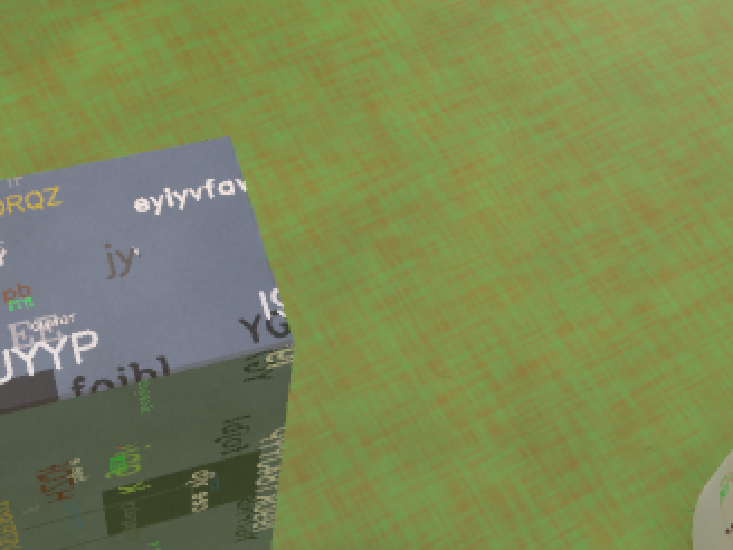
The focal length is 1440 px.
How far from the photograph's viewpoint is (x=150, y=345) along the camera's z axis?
0.996 feet

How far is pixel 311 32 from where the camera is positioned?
0.718m

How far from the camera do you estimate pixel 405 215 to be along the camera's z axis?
0.670 meters

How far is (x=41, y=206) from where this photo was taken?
1.042 ft

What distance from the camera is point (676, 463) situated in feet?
2.034
